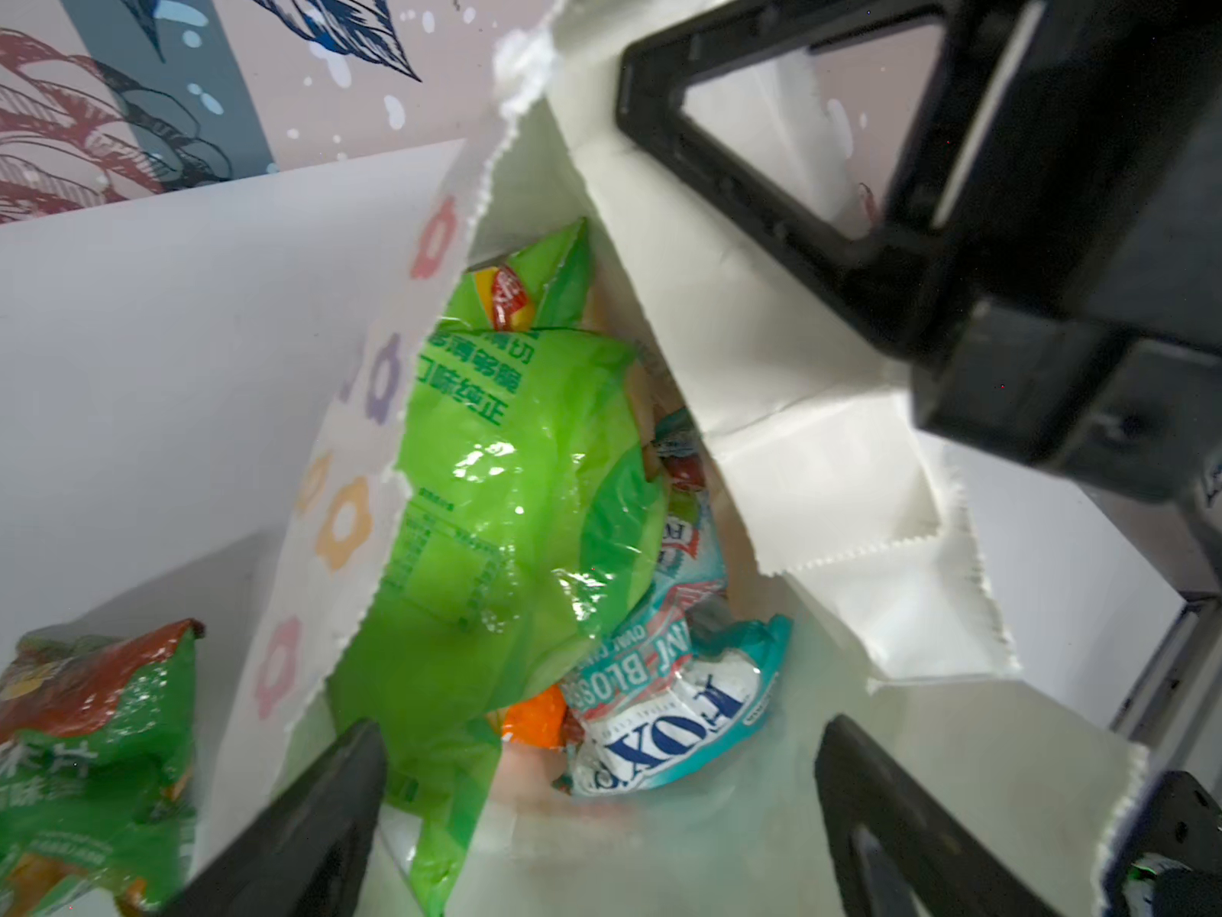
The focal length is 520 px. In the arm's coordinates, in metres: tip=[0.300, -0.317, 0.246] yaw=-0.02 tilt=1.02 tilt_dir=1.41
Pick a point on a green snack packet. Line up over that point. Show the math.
Green snack packet: pixel (69, 813)
Spot straight below the gripper: (502, 767)
Gap right in the image ≈ -0.166 m
Gap up in the image ≈ -0.014 m
Image right, in the arm's axes = (cos(yaw), sin(yaw)) = (cos(-0.02), sin(-0.02)) = (1.000, -0.020)
Image up, in the arm's axes = (-sin(yaw), cos(yaw)) = (0.020, 1.000)
Move = gap right · image right + gap up · image up = -0.166 · (1.000, -0.020) + (-0.014) · (0.020, 1.000) = (-0.166, -0.011) m
New position = tip + move = (0.300, -0.317) + (-0.166, -0.011) = (0.134, -0.328) m
Length of the move = √((-0.166)² + (-0.011)²) = 0.166 m
Lined up before moving (within 0.02 m)? 0.166 ≥ 0.02, so no
